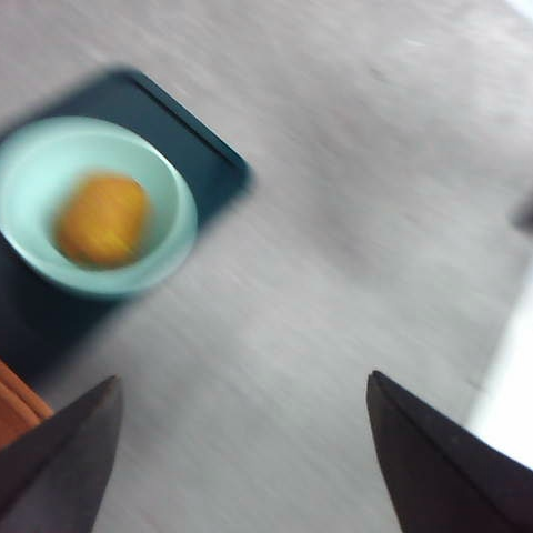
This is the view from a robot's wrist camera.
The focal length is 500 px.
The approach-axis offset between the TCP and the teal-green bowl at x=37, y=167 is 24 centimetres.
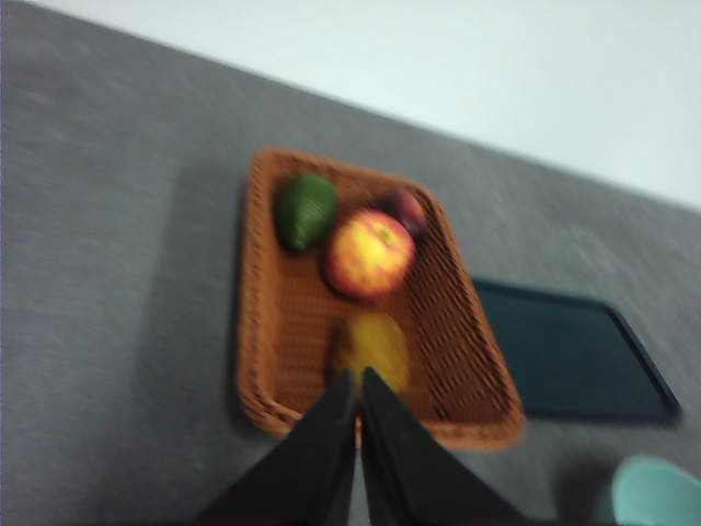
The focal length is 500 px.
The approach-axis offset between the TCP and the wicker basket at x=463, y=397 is 21 centimetres.
